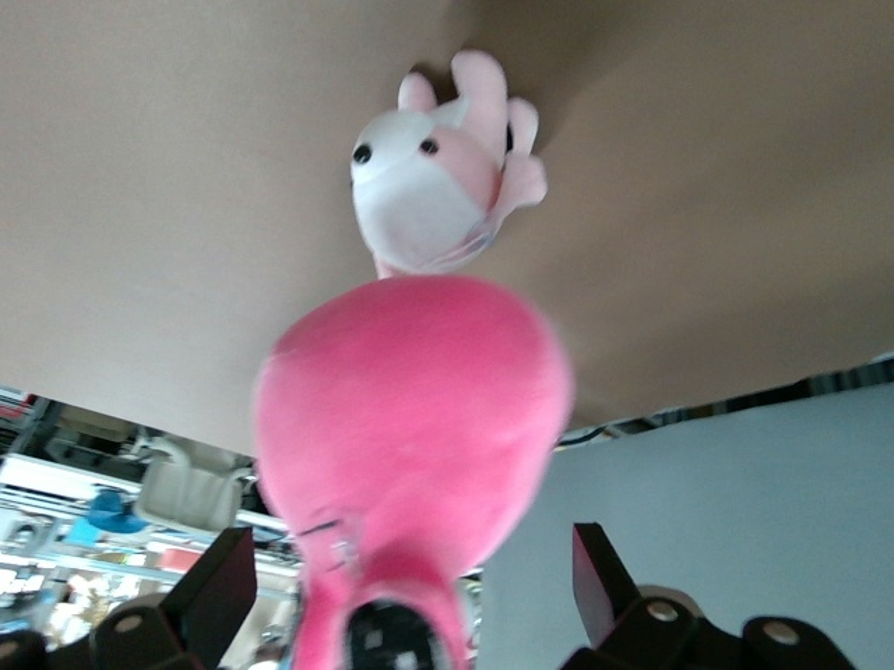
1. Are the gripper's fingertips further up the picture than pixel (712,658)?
Yes.
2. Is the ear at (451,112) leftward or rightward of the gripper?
Looks like right.
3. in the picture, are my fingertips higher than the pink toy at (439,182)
No.
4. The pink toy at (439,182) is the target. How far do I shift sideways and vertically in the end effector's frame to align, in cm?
The alignment correction needed for the pink toy at (439,182) in the gripper's own frame is 0.6 centimetres to the right and 13.5 centimetres up.
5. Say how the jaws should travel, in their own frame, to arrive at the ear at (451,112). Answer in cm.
Using the gripper's own axes, the move from the fingertips to the ear at (451,112) is 1.4 centimetres to the right, 19.5 centimetres up and 25.1 centimetres forward.
